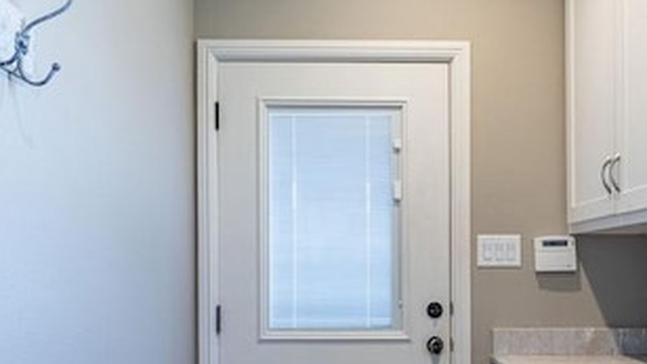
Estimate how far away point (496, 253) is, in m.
2.457
